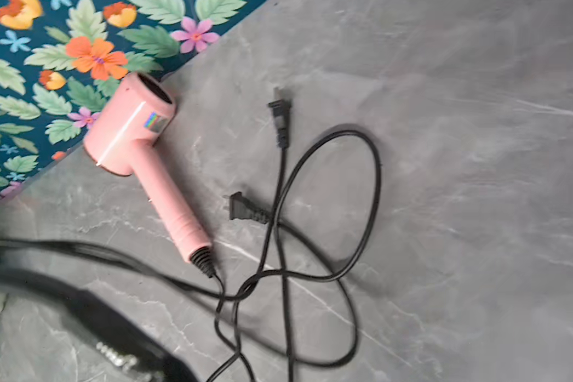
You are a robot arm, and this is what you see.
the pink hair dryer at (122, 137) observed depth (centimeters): 45.2
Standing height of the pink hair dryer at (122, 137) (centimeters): 7.8
